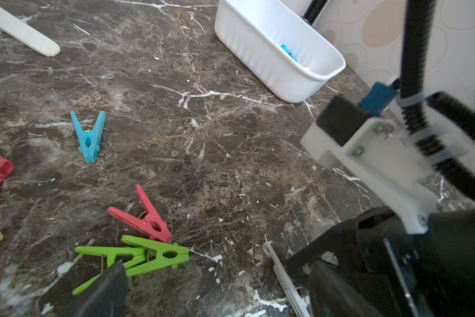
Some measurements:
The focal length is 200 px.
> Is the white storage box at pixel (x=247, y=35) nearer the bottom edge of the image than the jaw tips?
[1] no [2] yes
1
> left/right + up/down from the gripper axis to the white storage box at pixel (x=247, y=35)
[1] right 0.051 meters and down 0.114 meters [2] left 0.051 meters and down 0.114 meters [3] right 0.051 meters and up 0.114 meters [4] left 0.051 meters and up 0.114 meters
3
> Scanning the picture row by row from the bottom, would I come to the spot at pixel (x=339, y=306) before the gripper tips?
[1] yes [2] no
1
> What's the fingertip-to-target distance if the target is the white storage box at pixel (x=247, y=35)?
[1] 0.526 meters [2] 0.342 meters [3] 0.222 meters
2
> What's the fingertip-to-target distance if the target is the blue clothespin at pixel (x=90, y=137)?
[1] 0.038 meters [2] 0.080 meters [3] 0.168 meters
3
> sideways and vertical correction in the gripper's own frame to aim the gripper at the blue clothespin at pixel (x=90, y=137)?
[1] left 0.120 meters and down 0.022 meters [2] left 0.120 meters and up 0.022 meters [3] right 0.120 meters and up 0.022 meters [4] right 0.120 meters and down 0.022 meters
2
